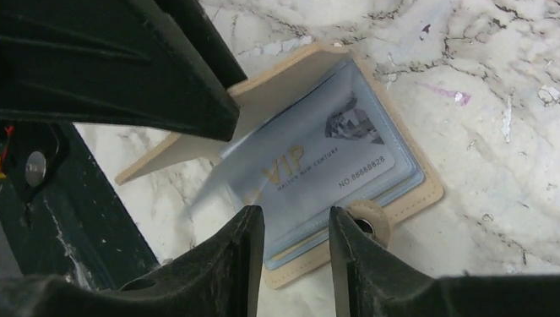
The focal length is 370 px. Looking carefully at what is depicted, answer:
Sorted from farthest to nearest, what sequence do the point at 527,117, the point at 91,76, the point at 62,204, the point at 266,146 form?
the point at 62,204, the point at 266,146, the point at 527,117, the point at 91,76

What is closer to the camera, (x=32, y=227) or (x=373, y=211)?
(x=373, y=211)

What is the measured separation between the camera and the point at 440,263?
6.16 inches

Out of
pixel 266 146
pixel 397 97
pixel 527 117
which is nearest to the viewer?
pixel 527 117

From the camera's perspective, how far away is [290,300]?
193mm

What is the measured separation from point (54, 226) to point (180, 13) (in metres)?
0.255

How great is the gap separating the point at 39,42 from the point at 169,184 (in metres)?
0.154

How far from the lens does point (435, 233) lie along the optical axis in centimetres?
15.9

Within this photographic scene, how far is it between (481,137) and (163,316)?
0.150 m

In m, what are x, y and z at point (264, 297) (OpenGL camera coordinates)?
(-0.008, -0.077, -0.202)

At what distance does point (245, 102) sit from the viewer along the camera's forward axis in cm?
15.3

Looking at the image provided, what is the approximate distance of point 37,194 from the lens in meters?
0.325

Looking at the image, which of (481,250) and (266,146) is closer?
(481,250)

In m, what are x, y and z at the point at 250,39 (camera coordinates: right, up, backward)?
(-0.018, 0.073, -0.228)

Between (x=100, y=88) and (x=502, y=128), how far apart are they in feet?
0.506

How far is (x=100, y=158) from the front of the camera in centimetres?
29.1

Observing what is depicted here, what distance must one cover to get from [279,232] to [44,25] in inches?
5.40

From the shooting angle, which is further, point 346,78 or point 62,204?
point 62,204

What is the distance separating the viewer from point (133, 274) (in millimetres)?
259

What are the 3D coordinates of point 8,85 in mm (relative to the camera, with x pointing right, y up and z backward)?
(-80, 21, -114)

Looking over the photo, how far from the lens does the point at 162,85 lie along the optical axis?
0.116 meters

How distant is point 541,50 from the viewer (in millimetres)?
146
